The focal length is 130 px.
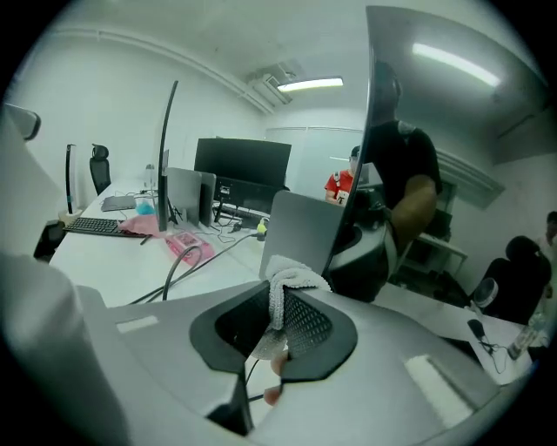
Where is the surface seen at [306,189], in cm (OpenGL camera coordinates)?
(59.0, 58.6, -267.0)

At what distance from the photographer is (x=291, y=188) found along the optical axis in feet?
9.396

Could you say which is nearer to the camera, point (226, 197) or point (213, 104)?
point (226, 197)

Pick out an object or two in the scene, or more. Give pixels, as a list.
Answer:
- white cloth [291, 277]

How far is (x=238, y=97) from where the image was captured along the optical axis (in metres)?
2.320

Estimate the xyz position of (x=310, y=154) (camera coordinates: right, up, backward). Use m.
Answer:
(0.658, 1.302, -2.532)

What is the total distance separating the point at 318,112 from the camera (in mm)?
2285

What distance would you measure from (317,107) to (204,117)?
2320 mm

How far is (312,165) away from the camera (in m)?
2.544

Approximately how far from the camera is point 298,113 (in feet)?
8.321

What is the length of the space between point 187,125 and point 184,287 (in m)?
2.817

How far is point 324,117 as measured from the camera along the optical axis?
225.0cm

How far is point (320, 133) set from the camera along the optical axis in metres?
2.349

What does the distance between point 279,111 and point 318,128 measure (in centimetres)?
123.3

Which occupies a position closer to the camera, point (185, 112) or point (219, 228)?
point (219, 228)

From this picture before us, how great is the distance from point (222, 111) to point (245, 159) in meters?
2.686

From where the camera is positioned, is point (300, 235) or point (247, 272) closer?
point (300, 235)

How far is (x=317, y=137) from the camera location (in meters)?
2.403
